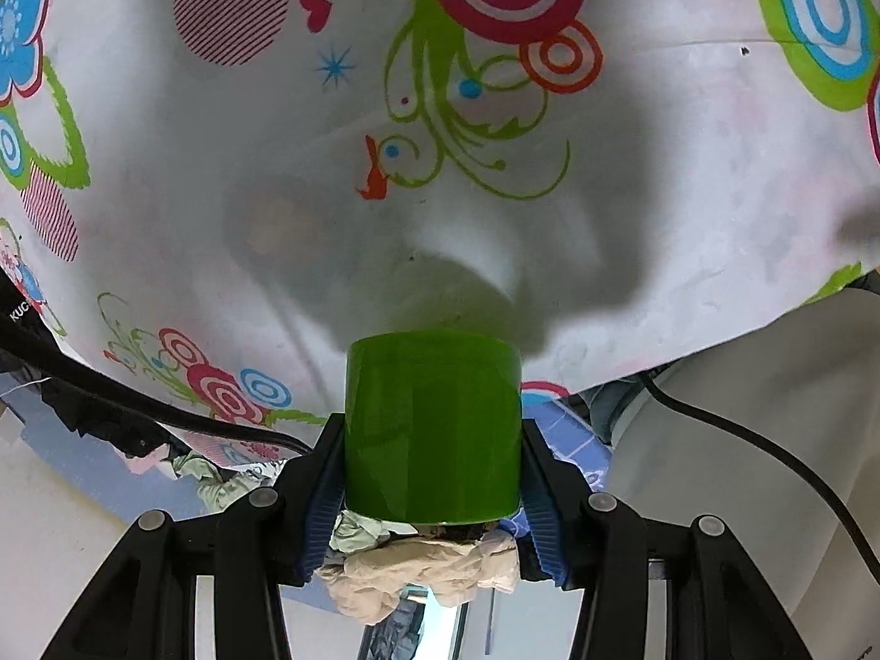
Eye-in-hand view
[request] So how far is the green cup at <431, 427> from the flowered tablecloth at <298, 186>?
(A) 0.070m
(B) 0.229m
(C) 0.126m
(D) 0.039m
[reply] A
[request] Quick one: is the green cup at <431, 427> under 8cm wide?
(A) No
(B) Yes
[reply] B
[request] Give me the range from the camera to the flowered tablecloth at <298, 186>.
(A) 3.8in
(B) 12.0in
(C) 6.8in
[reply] A
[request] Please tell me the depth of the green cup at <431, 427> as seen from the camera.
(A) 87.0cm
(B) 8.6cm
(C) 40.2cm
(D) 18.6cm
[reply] B
